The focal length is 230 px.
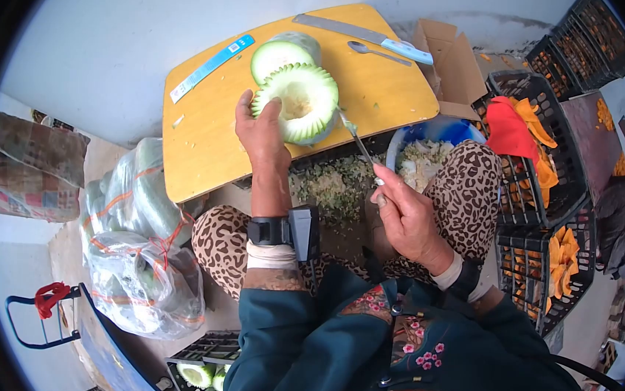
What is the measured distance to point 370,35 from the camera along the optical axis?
41.7 centimetres

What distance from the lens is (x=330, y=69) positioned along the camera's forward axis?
0.418 m

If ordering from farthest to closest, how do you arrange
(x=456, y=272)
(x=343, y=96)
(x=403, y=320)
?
(x=343, y=96) → (x=456, y=272) → (x=403, y=320)

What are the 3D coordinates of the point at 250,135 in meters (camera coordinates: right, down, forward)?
(-0.080, -0.078, 0.279)

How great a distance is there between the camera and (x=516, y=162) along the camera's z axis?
17.30 inches

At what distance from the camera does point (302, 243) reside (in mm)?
277

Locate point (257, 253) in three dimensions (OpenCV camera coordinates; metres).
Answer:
(-0.071, 0.074, 0.279)

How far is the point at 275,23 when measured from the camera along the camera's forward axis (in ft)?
1.496

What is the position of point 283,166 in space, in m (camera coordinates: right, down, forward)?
(-0.039, -0.038, 0.298)

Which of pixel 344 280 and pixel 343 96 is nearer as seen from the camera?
pixel 344 280

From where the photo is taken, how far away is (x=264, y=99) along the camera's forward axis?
0.997 ft

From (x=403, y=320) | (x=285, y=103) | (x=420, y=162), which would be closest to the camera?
(x=403, y=320)

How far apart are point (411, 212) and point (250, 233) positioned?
202mm

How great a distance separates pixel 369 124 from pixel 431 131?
34.9 centimetres

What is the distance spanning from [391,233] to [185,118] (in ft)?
1.581

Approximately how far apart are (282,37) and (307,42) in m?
0.044

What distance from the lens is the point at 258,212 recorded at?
28.5 cm

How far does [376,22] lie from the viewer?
418mm

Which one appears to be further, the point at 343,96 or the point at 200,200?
the point at 200,200

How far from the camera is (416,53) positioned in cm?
38.4

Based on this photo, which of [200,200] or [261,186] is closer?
[261,186]

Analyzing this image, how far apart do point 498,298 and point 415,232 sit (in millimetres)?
192

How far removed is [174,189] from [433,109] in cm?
55.2
